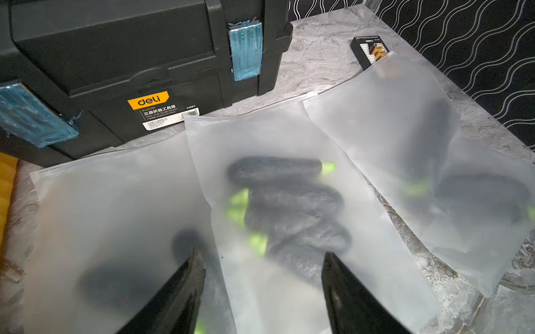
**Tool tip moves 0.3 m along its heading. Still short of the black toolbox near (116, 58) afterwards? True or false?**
false

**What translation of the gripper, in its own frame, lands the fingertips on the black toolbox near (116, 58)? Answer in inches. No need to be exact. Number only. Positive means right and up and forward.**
[-6, 3, 6]

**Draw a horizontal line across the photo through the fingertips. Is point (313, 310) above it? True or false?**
false

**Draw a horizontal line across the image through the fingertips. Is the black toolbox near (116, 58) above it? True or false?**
true

